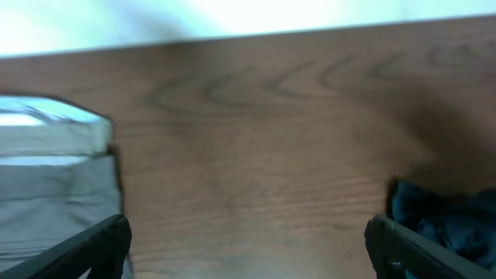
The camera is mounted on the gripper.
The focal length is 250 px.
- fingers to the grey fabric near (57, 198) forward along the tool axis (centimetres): 16.3
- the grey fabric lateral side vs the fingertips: left
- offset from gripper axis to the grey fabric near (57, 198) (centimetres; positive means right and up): (-22.7, -12.0)
